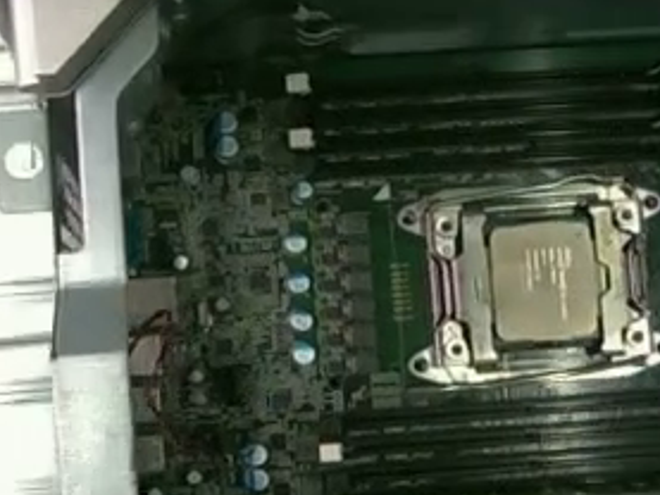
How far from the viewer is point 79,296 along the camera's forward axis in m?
0.212

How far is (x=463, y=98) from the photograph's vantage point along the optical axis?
1.236 feet

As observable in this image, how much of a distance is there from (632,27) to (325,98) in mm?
120

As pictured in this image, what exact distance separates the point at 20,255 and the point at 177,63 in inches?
3.82

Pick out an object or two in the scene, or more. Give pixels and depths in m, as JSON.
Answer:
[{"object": "CPU socket", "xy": [544, 279], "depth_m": 0.367}, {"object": "motherboard", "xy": [229, 289], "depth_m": 0.356}]

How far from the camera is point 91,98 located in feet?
0.726

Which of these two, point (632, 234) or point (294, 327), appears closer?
point (294, 327)

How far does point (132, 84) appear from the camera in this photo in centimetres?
22.7

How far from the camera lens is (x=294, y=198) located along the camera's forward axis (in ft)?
1.183

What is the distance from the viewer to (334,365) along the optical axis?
35.8 centimetres

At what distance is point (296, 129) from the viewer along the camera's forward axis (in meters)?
0.349

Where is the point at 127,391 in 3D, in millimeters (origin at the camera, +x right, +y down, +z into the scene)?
(-44, 31, 199)

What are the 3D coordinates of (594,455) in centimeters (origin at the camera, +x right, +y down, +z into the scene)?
(9.9, 7.9, 36.8)

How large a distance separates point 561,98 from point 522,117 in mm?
17

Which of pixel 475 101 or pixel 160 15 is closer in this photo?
pixel 160 15

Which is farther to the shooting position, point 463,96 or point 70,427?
point 463,96

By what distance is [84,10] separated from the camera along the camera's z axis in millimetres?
211

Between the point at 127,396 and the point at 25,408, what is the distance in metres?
0.177
